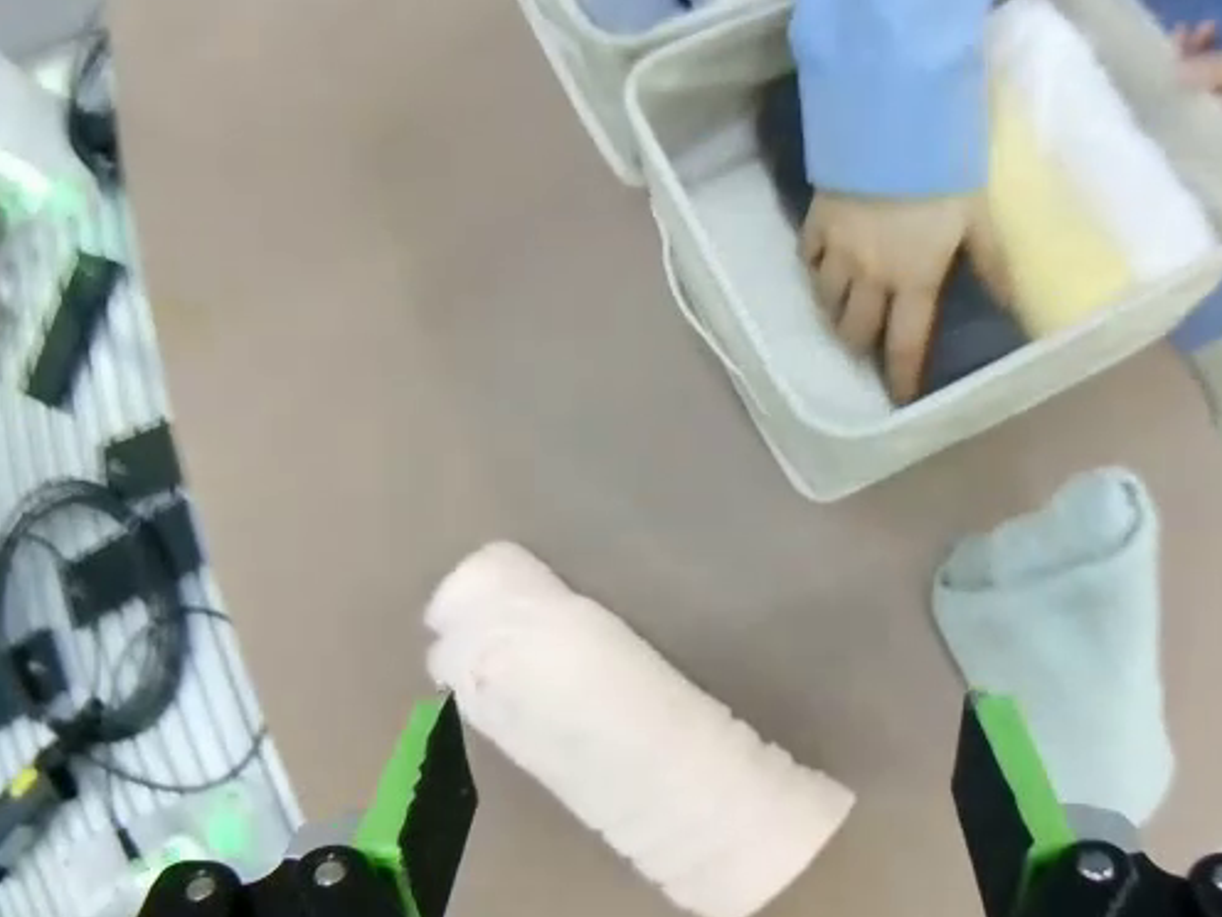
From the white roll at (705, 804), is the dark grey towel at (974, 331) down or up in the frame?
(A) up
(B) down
(A)
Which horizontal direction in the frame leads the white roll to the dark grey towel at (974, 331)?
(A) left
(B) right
(B)
